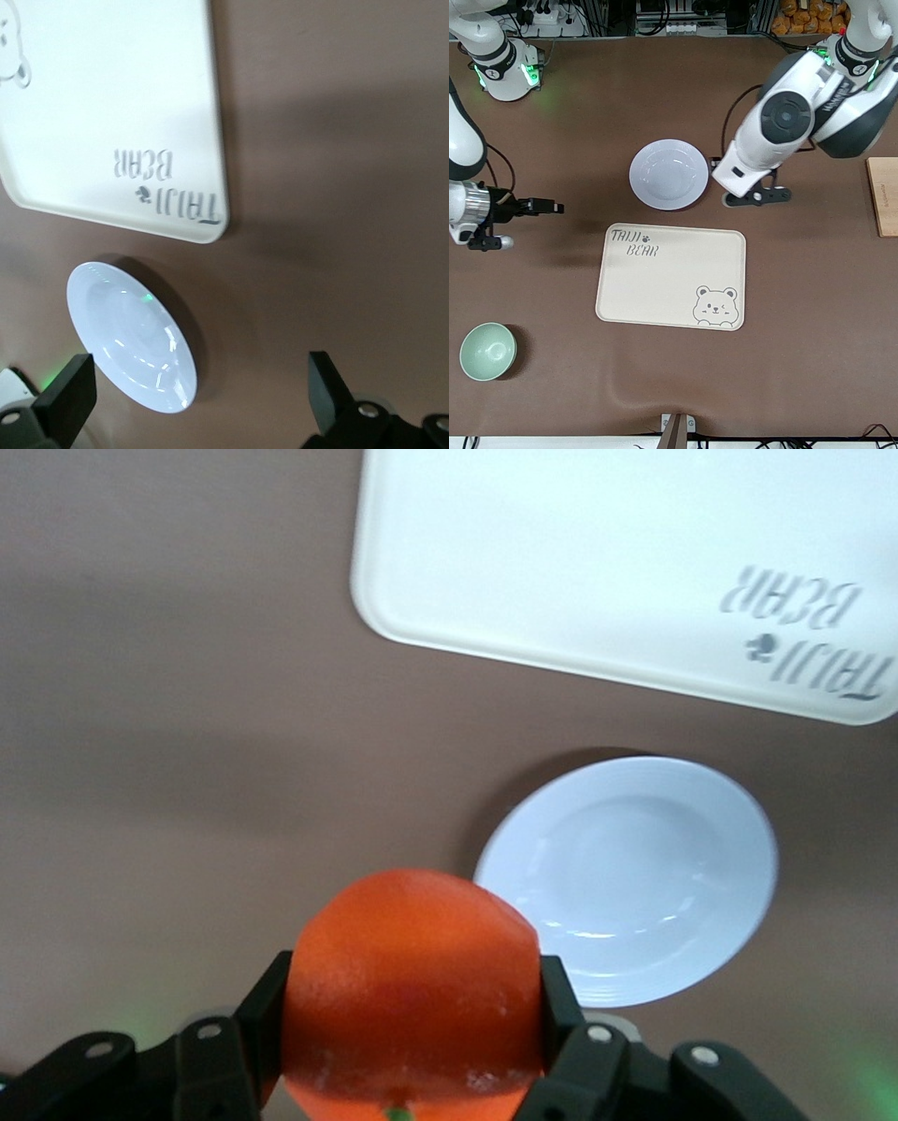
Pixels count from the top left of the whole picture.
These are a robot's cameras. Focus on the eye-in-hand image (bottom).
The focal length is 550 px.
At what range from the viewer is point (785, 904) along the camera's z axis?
0.443 m

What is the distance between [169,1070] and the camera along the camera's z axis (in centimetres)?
10.6

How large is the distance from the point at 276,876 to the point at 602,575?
31.7 cm

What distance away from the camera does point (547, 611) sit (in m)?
0.342

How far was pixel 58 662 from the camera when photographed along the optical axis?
352 mm

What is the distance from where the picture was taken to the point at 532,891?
1.350ft

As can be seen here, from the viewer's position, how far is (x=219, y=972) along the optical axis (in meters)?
0.459

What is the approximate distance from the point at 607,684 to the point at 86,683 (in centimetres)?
34.8

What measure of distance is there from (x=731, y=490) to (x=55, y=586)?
41.4cm

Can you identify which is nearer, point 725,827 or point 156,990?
point 725,827

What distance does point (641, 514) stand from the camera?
0.322m

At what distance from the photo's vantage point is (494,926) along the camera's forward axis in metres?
0.132

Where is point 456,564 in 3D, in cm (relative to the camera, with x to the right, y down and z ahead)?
(0.2, -13.8, 33.0)

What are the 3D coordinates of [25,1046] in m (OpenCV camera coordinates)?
(-0.389, 0.233, 0.490)

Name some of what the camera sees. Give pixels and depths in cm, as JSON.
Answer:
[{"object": "orange", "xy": [412, 967], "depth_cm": 12.0}]

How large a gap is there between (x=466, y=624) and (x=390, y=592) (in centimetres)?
5.1

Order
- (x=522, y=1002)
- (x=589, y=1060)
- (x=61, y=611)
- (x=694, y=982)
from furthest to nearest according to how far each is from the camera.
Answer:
(x=694, y=982) → (x=61, y=611) → (x=522, y=1002) → (x=589, y=1060)

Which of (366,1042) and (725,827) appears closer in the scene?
(366,1042)
